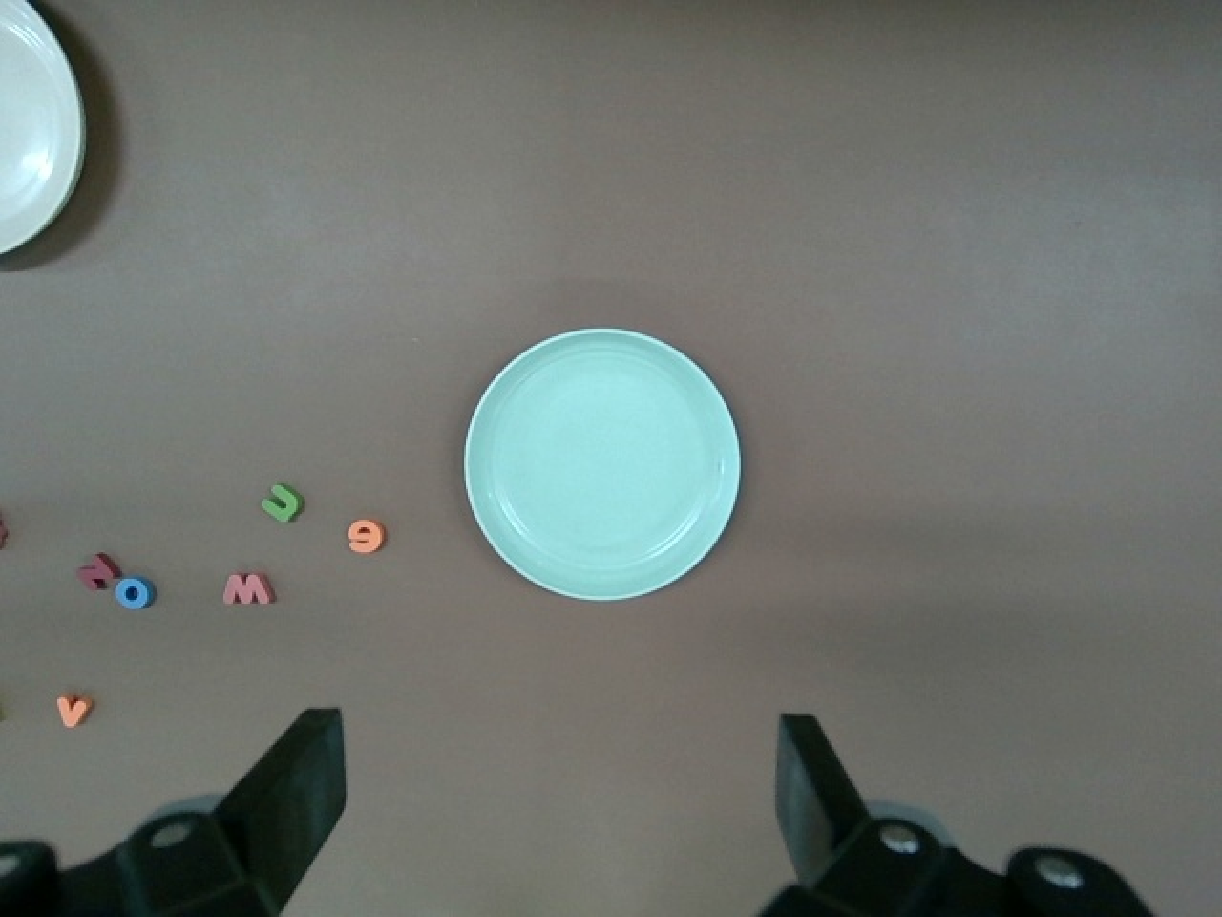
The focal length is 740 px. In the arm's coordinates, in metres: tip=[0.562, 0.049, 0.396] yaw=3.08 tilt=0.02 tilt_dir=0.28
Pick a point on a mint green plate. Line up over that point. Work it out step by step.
Mint green plate: at (604, 463)
Spot straight below the gripper: (605, 477)
Gap right in the picture ≈ -0.001 m
Gap up in the picture ≈ 0.011 m
Picture right, in the arm's axes = (cos(yaw), sin(yaw)) = (cos(3.08), sin(3.08)) = (-0.998, 0.062)
Picture up, in the arm's axes = (-sin(yaw), cos(yaw)) = (-0.062, -0.998)
Move = gap right × picture right + gap up × picture up = -0.001 × (-0.998, 0.062) + 0.011 × (-0.062, -0.998) = (0.000, -0.011) m
New position = tip + move = (0.562, 0.049) + (0.000, -0.011) = (0.562, 0.038) m
Length of the move = √(0.000² + (-0.011)²) = 0.011 m
Already lined up (within 0.02 m)? 0.011 < 0.02, so yes
